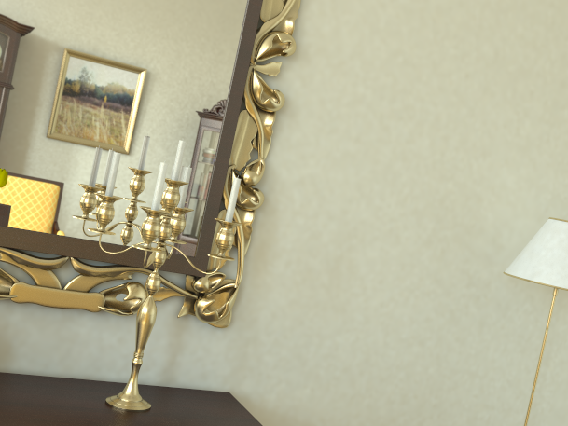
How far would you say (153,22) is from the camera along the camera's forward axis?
2.49m

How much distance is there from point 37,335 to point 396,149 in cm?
132

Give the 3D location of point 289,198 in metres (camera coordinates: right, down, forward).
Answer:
(0.02, -0.05, 2.77)

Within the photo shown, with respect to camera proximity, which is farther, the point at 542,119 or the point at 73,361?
the point at 542,119

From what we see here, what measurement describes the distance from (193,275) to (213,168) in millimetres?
341

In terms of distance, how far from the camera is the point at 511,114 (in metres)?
3.05

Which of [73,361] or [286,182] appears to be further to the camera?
[286,182]

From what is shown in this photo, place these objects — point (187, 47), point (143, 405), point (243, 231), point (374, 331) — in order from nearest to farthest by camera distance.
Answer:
point (143, 405)
point (187, 47)
point (243, 231)
point (374, 331)

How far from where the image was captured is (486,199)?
3.05m

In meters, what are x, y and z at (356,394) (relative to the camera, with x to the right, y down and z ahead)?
(0.26, 0.65, 2.94)

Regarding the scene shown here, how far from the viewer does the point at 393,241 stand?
9.60 feet

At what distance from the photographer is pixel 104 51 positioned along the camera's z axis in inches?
96.5

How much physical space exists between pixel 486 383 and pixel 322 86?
1324 millimetres

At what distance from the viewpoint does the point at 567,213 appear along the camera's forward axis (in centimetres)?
320

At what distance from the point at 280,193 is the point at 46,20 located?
886 mm

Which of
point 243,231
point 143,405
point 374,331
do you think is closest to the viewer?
point 143,405

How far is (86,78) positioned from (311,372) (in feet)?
4.03

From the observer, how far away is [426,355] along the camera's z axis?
3.03 meters

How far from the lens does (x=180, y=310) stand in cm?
266

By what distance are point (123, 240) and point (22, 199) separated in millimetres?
307

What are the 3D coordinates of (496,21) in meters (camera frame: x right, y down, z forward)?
(0.78, -0.70, 2.98)

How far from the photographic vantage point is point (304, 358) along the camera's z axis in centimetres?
285

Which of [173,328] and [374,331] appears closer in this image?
[173,328]
